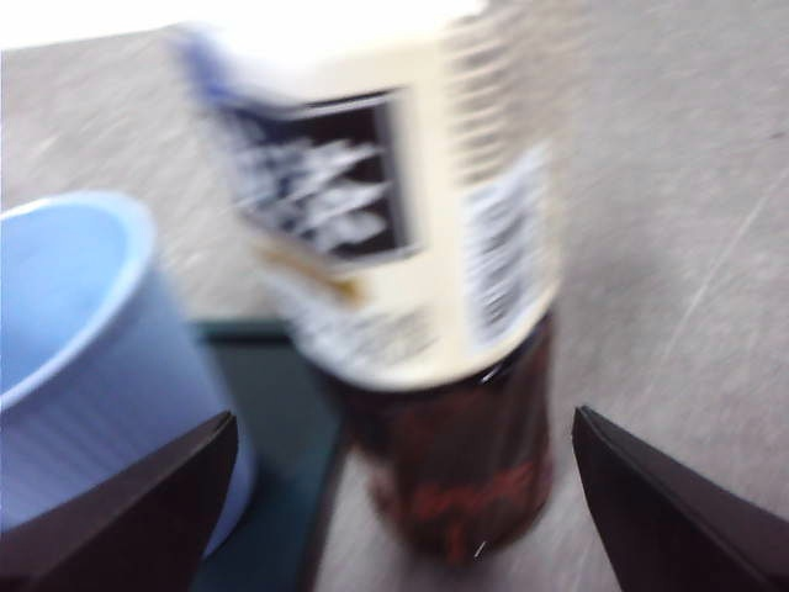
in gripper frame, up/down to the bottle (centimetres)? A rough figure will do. up: 7 centimetres
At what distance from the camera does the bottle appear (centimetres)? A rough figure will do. 8 centimetres
